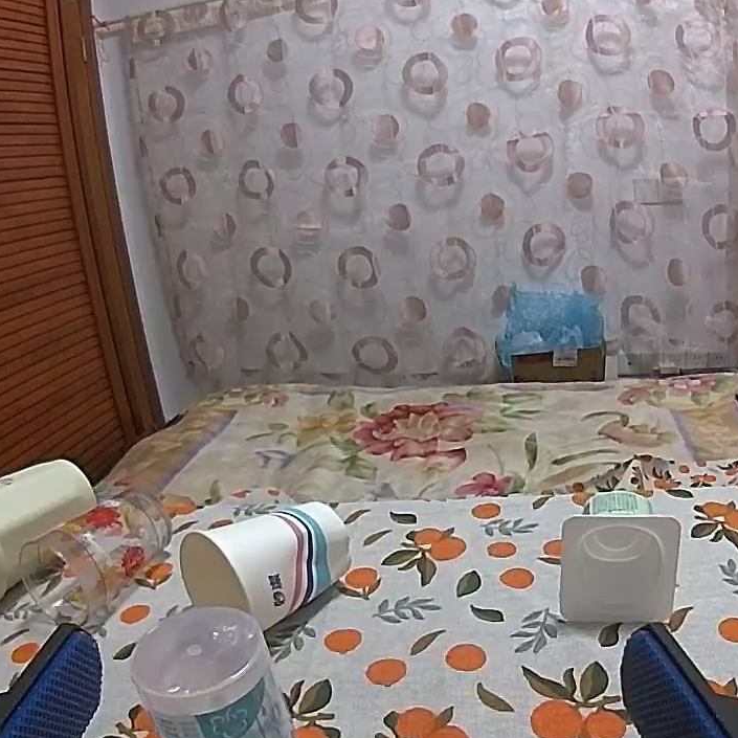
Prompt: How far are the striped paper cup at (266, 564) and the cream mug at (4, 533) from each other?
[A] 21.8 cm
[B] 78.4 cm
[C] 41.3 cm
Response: A

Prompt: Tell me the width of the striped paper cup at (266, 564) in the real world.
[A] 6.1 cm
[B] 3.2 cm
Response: A

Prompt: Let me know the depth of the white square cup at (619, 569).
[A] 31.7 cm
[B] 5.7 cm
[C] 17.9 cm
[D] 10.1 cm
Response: A

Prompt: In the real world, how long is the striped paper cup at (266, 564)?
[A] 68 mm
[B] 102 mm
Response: B

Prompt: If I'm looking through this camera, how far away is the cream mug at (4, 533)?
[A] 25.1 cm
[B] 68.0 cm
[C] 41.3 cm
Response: C

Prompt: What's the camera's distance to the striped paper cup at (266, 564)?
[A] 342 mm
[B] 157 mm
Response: A

